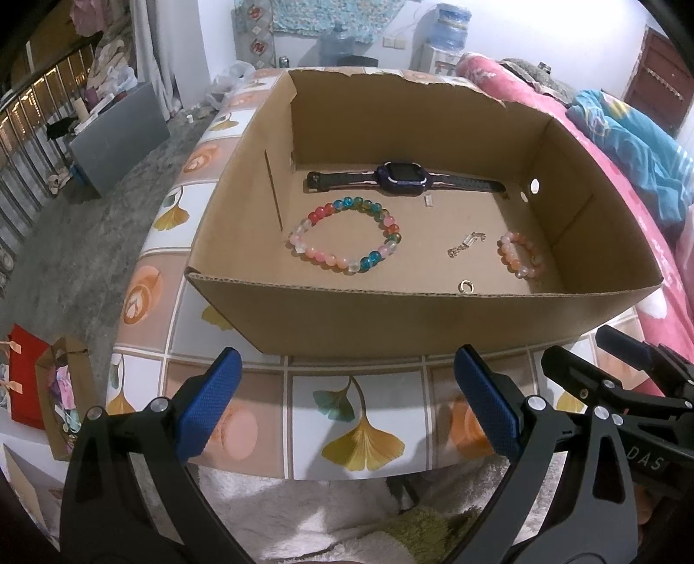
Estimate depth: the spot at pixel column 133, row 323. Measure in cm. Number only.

17.4

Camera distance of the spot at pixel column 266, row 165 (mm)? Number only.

169

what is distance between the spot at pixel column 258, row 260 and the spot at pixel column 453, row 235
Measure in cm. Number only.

17.6

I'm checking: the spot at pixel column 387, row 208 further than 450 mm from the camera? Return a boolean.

false

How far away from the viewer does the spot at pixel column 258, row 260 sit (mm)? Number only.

162

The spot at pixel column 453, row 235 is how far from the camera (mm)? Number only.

238

